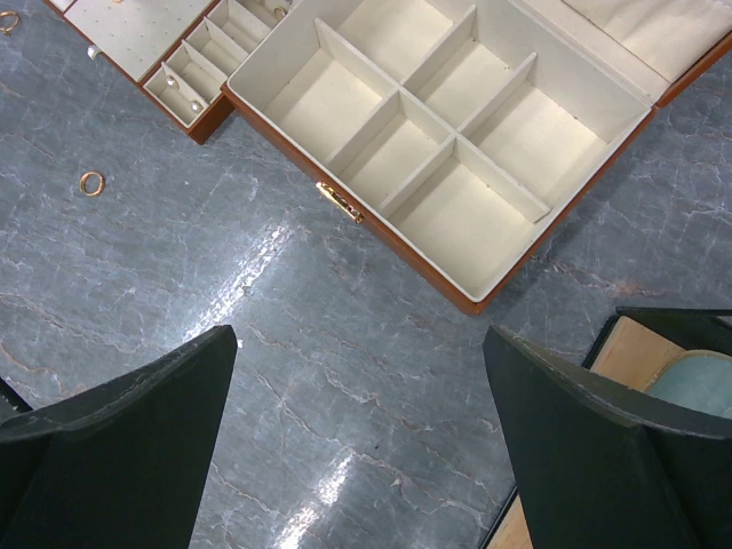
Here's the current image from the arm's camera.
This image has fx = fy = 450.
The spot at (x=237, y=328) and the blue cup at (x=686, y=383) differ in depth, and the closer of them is the blue cup at (x=686, y=383).
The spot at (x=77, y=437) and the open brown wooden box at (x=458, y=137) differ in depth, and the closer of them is the spot at (x=77, y=437).
